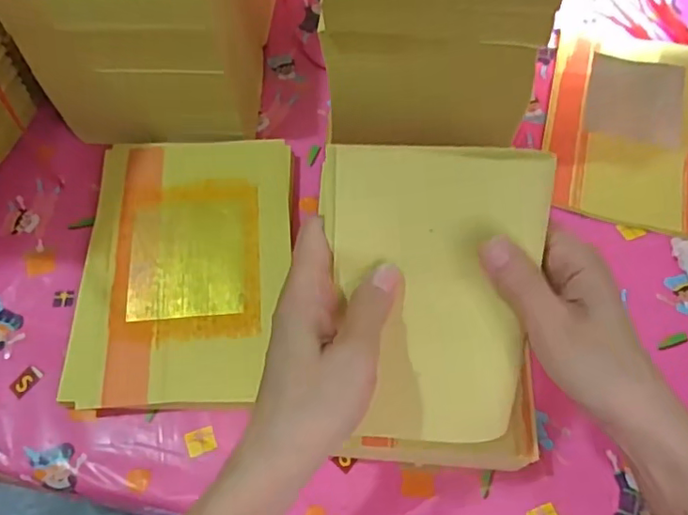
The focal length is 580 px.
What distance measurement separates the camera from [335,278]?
0.30 meters

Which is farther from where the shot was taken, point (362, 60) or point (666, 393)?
point (362, 60)

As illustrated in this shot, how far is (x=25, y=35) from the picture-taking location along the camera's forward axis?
1.438ft

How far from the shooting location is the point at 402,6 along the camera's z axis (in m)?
0.39

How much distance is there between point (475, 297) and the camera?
11.46 inches

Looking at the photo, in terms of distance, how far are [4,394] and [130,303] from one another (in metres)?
0.11

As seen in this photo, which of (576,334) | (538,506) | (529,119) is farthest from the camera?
(529,119)

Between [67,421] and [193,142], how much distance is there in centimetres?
25.4

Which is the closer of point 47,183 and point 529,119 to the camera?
point 47,183

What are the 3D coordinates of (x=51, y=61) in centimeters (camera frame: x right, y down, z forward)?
(-23.2, -15.5, 45.9)

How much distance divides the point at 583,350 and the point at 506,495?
18.7 cm

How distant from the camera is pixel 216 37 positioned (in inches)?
17.69

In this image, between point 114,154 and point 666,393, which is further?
point 114,154

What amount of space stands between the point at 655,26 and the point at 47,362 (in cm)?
67.6

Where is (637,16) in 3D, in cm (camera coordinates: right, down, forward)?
(31.9, -26.2, 63.1)

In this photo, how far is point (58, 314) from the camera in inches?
18.26

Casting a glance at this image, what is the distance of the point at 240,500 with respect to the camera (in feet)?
0.84

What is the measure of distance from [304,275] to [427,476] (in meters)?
0.21

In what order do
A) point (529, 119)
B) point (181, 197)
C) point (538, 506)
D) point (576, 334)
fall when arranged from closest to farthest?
point (576, 334) → point (538, 506) → point (181, 197) → point (529, 119)

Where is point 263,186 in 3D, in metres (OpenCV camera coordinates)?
(-0.070, -0.062, 0.506)

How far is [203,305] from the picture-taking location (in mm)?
453

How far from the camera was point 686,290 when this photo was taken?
486 mm

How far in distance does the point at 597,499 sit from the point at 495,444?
0.10 meters
